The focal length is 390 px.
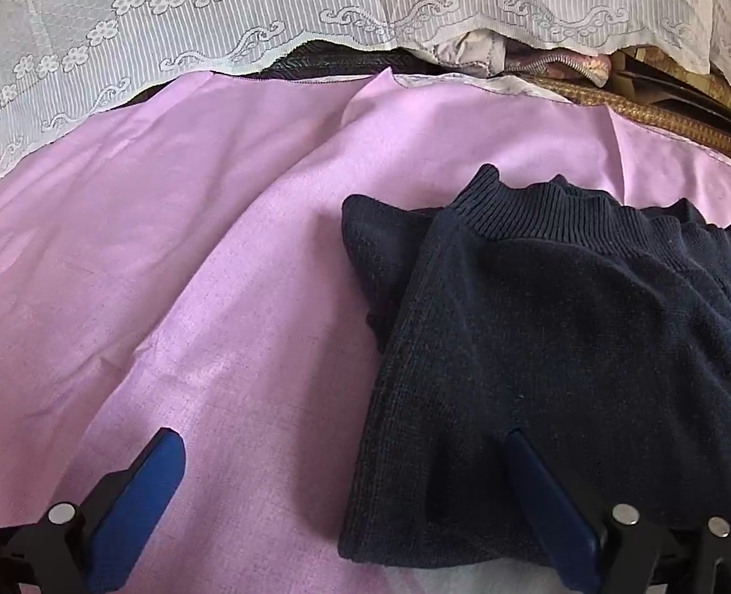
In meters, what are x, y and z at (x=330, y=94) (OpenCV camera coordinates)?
(-0.033, -0.207, 0.356)

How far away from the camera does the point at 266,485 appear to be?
0.374 feet

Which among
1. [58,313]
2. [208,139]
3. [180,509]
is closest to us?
[180,509]

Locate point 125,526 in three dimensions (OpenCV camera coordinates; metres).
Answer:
(-0.055, 0.052, 0.065)

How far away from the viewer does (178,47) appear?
0.40 metres

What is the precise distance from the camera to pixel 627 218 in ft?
0.64

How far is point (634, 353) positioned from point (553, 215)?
100 mm

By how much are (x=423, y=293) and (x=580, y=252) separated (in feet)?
0.26

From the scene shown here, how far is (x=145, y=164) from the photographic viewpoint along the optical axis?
278 mm

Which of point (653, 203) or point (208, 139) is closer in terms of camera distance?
point (653, 203)

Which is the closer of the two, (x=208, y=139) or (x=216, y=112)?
(x=208, y=139)

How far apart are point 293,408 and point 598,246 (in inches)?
6.57

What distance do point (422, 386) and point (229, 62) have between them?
492mm

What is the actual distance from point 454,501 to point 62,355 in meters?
0.18

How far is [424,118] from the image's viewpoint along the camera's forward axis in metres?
0.29

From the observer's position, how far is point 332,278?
0.609ft

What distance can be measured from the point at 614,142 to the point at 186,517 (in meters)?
0.38

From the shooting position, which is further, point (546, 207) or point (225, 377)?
point (546, 207)

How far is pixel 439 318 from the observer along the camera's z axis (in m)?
0.13

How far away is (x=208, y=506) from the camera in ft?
0.35

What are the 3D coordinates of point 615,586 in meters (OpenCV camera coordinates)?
(0.045, 0.049, 0.042)

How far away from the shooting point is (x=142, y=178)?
0.867 feet

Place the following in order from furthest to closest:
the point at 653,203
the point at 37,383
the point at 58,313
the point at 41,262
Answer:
1. the point at 653,203
2. the point at 41,262
3. the point at 58,313
4. the point at 37,383
